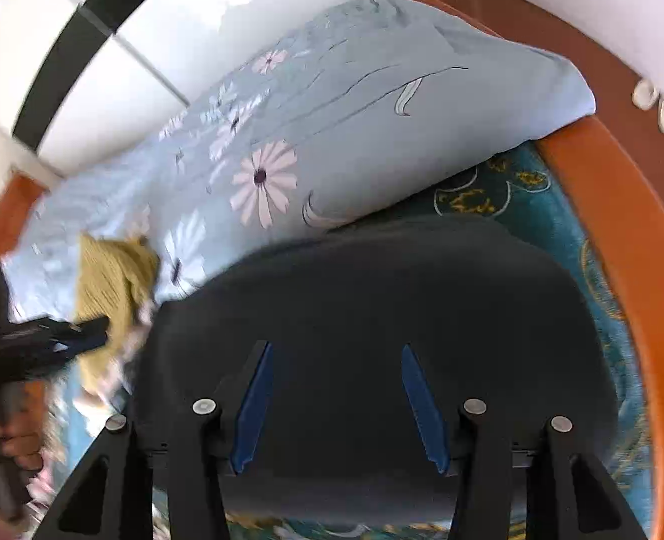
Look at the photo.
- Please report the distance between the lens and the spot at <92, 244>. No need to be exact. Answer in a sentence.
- It's roughly 55 cm from the lens.
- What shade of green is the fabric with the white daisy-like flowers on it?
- That fabric isn't green; it's a pale grayish blue.
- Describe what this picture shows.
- Robot grippers are poised around a large dark cushion-like object, with flower-printed light fabric, a mustard-yellow cloth and a teal patterned covering around it.
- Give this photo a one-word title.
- Bedding
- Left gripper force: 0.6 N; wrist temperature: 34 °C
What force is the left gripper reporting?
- 0.6 N
